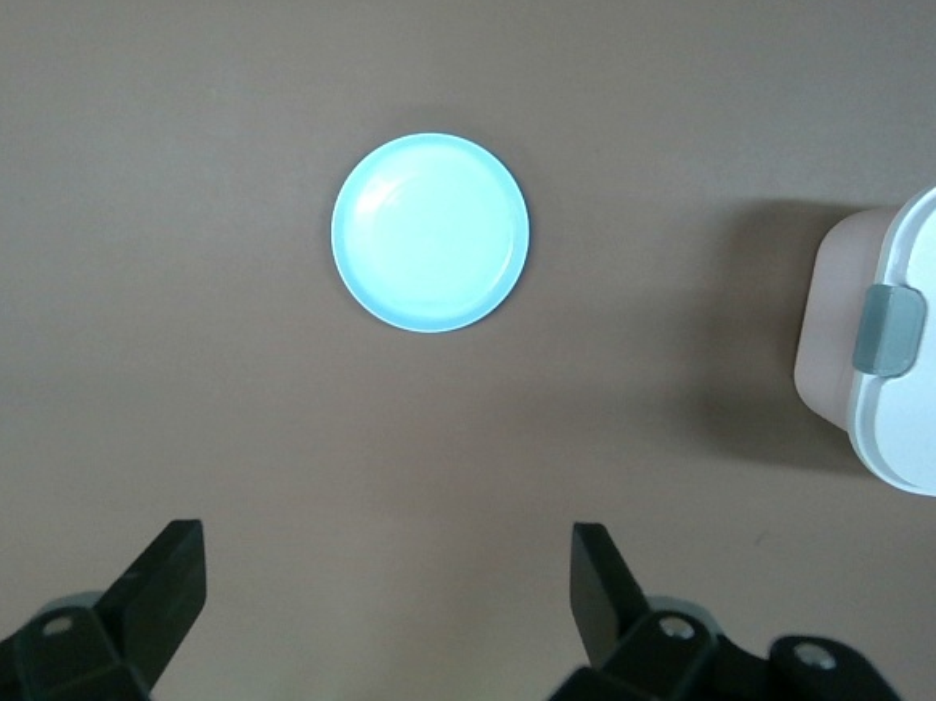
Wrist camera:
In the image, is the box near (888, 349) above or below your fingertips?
above
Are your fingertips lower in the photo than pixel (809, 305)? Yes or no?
yes
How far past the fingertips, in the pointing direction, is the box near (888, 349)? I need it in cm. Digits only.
27.8
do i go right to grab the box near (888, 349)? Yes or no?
yes
